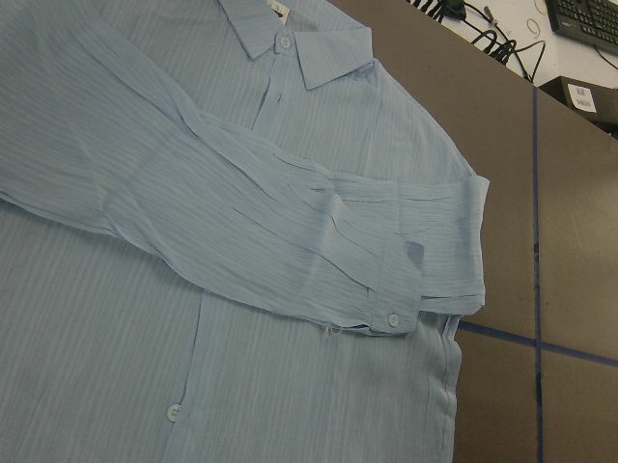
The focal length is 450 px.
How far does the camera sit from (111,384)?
12.78 inches

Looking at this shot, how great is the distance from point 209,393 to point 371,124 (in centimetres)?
32.8

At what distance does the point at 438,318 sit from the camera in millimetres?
494

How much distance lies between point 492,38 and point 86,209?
76.4 cm

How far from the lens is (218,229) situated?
0.39 meters

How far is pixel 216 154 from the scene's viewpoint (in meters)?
0.40

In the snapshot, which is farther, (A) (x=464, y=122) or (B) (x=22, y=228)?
(A) (x=464, y=122)

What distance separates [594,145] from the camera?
76.6 cm

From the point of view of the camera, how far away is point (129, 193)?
1.172 ft

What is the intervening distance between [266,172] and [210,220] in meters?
0.07

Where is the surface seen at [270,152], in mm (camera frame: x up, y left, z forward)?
(78, 37, 433)

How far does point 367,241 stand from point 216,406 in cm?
21.5

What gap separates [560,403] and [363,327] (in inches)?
12.86

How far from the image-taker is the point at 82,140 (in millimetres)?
349

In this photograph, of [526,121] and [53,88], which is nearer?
[53,88]

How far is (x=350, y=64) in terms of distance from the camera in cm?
50.3

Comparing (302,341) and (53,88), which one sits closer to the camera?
(53,88)

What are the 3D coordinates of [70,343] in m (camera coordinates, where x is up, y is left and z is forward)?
(-0.078, 0.169, 0.316)

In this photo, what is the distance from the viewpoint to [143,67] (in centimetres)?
38.7

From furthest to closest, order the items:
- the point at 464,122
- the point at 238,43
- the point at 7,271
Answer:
the point at 464,122
the point at 238,43
the point at 7,271

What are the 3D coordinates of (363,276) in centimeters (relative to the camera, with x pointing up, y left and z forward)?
(-4.2, -5.4, 45.1)

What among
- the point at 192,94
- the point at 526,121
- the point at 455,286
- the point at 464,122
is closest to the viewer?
the point at 192,94

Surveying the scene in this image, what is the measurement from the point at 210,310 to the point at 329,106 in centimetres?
25.3
